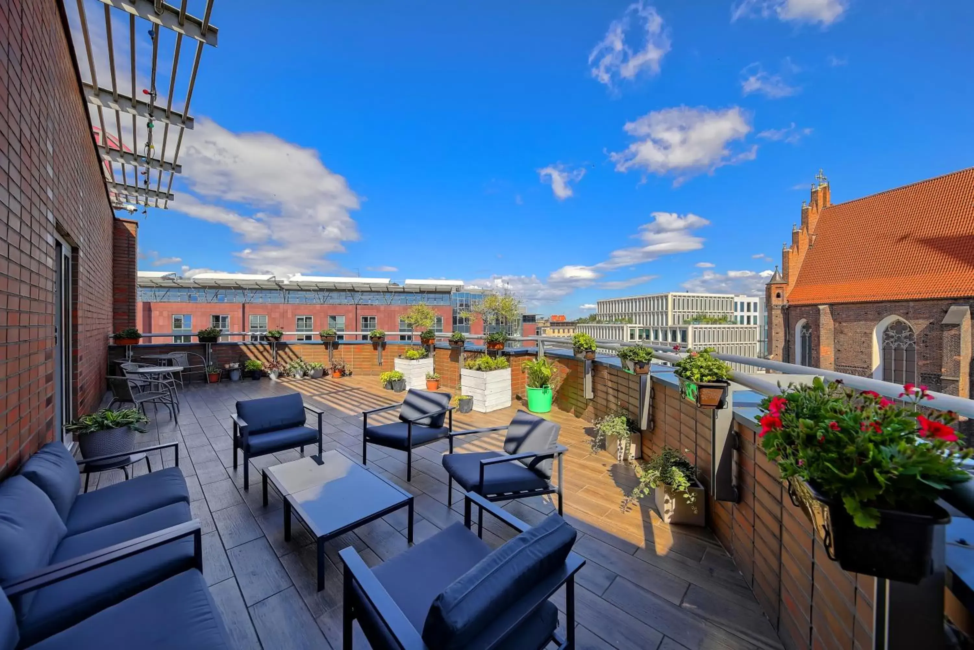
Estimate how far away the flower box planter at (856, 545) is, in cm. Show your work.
Opposite edges: (788, 490), (950, 520)
Actual span ≈ 34.6 cm
Span in pixels = √((950 - 788)² + (520 - 490)²) = 165 px
Focal length ≈ 350 px
Distance = focal length · actual span / span in pixels = 350 · 34.6 / 165 = 73.4 cm
